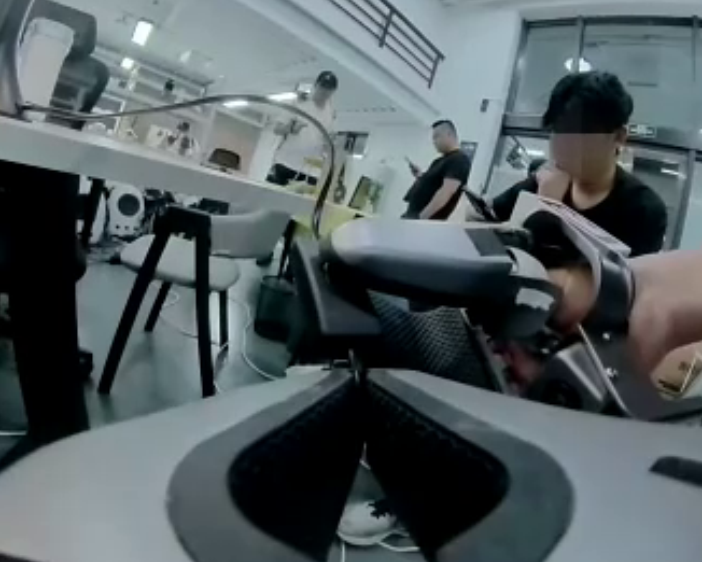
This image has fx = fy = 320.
Looking at this photo, is the spot at (268, 250) or the spot at (134, 13) farther from where the picture was taken?
spot at (134, 13)
Please report the distance between the lens and the spot at (242, 26). [meters] Number only.
2.82
Tell me the distance from the viewpoint to the spot at (147, 229). [meters] Number only.
2.20
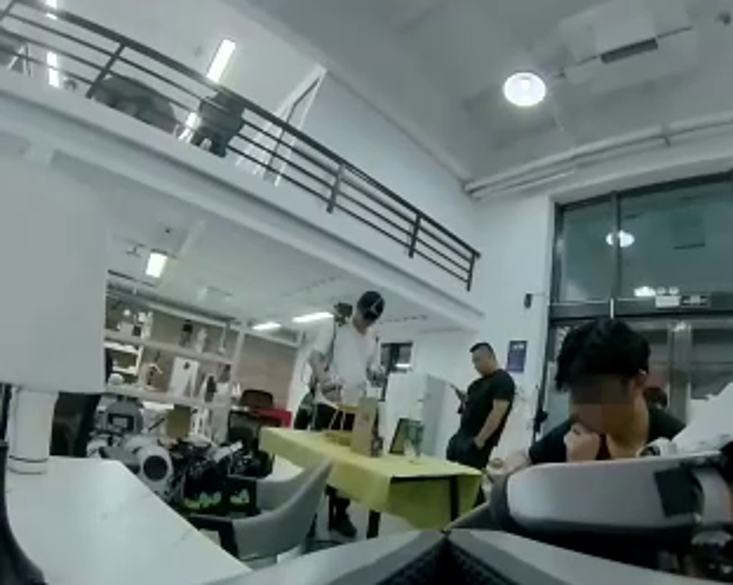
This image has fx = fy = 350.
Looking at this photo, is the spot at (269, 97) or the spot at (198, 433) farther from where the picture was taken?
spot at (269, 97)
Please report the distance between the lens and the spot at (247, 433). [meters] Number only.
2.95
Tell me the distance from the viewpoint to the spot at (365, 193). [meters] Number only.
4.25
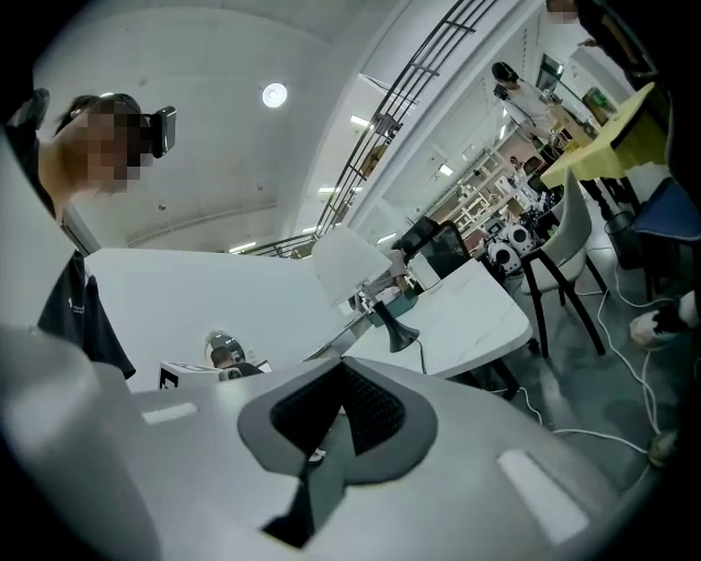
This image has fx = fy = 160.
Looking at this photo, is the spot at (271, 168) or the spot at (399, 139) farther from where the picture was taken?
spot at (271, 168)
Please report the distance between the lens and the spot at (269, 307). [meters] Number only.
2.12
Tell me the distance from the viewpoint to the spot at (233, 272). [meters] Number only.
2.08
